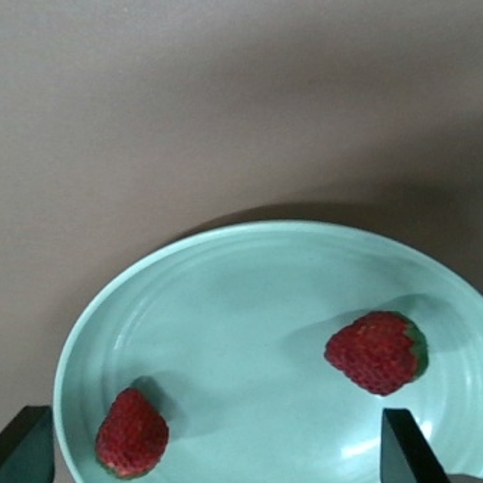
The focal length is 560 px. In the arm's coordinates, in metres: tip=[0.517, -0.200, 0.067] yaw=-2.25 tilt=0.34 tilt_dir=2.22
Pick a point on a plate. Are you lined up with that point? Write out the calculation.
Plate: pixel (222, 291)
Spot straight below the gripper: (242, 290)
Offset right in the picture ≈ -0.008 m
Offset up in the picture ≈ -0.001 m
Picture right, in the arm's axes = (cos(yaw), sin(yaw)) = (cos(-2.25), sin(-2.25)) = (-0.628, -0.778)
Picture up, in the arm's axes = (-sin(yaw), cos(yaw)) = (0.778, -0.628)
Move = offset right × picture right + offset up × picture up = -0.008 × (-0.628, -0.778) + (-0.001) × (0.778, -0.628) = (0.004, 0.007) m
New position = tip + move = (0.517, -0.200) + (0.004, 0.007) = (0.521, -0.193) m
Length of the move = √(0.004² + 0.007²) = 0.008 m
Lined up (within 0.02 m)? 0.008 < 0.02, so yes
